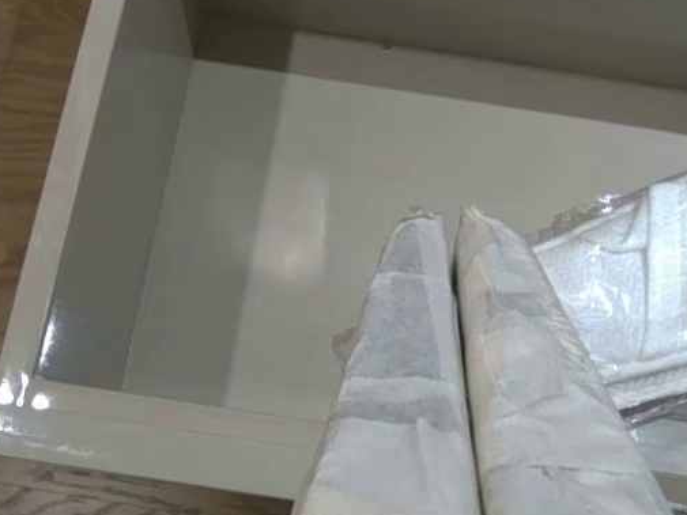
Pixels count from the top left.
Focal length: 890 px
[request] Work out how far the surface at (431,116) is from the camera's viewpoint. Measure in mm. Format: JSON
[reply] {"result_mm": 588}
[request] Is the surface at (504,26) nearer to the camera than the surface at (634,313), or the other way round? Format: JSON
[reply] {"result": "surface at (634,313)"}
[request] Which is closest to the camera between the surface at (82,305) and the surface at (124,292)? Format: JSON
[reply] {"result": "surface at (82,305)"}
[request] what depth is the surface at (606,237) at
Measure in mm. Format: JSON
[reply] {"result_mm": 498}
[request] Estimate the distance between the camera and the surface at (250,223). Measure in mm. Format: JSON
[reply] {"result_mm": 571}
